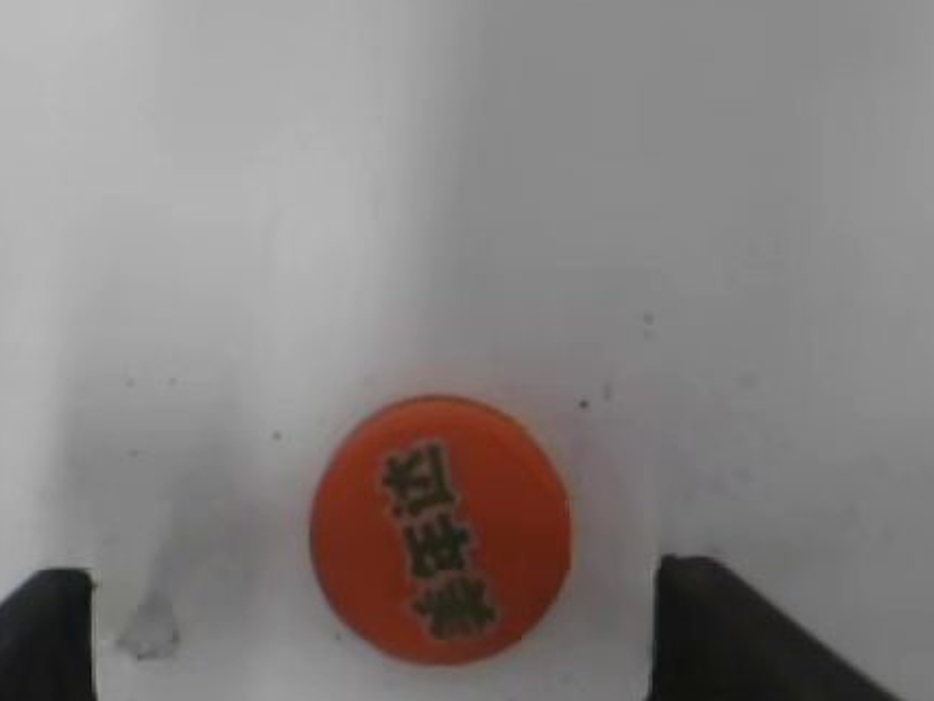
> Figure out the distance from the fingertips to the orange cap at (441, 529). (in millimeters) Tell me briefly.
Around 20 millimeters to the orange cap at (441, 529).
